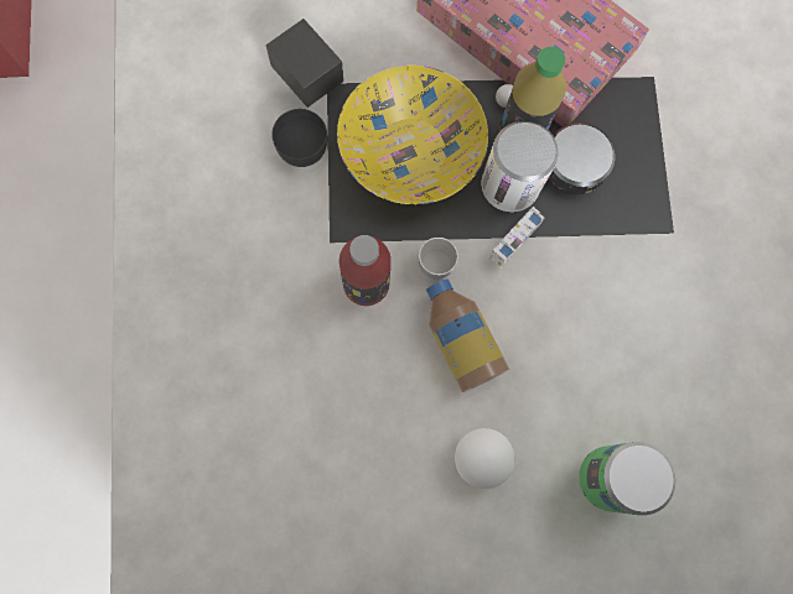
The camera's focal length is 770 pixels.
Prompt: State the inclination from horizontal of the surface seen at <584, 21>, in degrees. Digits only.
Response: 0

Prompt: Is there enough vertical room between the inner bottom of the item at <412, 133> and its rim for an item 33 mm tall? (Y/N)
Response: Y

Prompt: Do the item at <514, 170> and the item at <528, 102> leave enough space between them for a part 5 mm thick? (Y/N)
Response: Y

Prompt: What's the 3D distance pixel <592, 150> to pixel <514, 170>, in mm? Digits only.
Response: 147

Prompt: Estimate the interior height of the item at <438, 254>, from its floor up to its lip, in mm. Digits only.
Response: 37

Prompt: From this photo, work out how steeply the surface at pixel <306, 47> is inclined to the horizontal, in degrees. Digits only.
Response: 0

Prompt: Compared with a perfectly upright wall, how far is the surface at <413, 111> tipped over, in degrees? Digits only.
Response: 48

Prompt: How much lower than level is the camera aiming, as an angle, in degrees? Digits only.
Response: 76

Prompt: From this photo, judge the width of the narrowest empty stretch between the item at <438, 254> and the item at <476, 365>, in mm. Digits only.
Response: 5

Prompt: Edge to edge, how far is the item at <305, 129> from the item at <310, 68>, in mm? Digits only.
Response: 17

